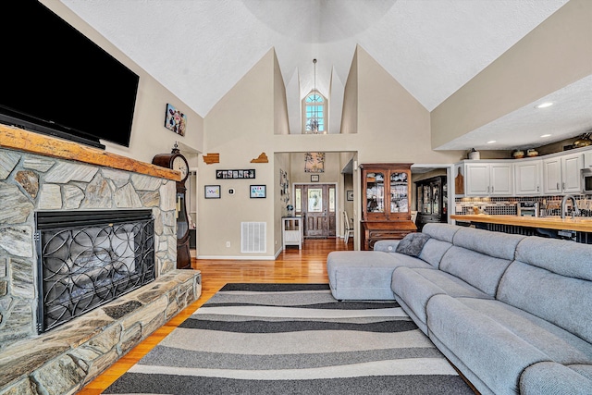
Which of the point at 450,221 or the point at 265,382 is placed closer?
the point at 265,382

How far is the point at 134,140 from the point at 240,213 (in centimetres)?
246

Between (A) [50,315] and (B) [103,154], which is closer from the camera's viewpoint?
(A) [50,315]

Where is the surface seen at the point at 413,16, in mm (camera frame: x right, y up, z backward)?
(1668, 2585, -3748)

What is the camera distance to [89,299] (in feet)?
6.60

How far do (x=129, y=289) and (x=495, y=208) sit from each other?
21.5ft

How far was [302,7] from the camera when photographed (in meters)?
4.65

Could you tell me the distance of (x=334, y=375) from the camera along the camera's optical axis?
1.67m

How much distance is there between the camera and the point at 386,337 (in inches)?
84.0

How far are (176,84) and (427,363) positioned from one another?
14.8 ft

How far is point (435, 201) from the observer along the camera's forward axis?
646cm

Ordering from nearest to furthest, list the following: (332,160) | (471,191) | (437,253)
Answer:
(437,253)
(471,191)
(332,160)

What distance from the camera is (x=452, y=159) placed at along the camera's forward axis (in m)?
5.38

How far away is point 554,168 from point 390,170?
275 cm

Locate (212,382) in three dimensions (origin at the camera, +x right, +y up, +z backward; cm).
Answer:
(-52, -114, -163)

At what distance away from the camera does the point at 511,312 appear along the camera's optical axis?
1724mm

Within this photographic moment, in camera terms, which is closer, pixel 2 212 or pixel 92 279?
pixel 2 212

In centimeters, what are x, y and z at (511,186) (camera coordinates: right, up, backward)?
(425, 22, -519)

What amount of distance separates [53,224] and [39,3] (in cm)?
153

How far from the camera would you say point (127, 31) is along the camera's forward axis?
113 inches

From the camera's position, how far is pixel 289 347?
202cm

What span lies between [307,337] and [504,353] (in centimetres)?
136

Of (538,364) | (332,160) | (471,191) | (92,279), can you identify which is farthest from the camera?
(332,160)
